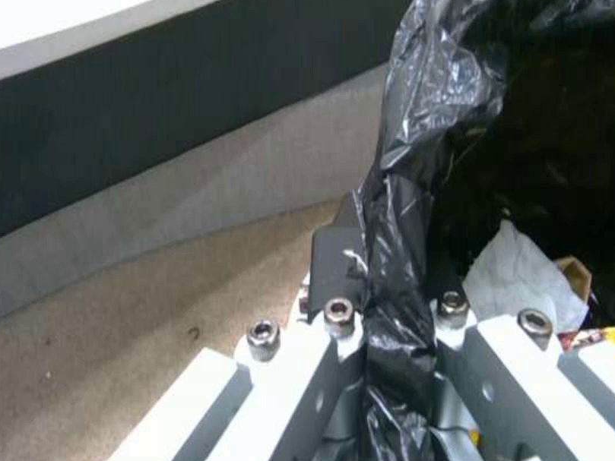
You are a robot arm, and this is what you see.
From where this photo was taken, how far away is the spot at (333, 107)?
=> Estimated at 493 millimeters.
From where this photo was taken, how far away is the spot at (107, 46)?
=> Estimated at 310 millimeters.
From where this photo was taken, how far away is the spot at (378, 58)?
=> Estimated at 491 millimeters.
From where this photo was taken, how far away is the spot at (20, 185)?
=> Estimated at 342 millimeters.
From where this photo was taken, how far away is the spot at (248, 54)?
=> Estimated at 393 millimeters.
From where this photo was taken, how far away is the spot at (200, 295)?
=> Estimated at 530 millimeters.
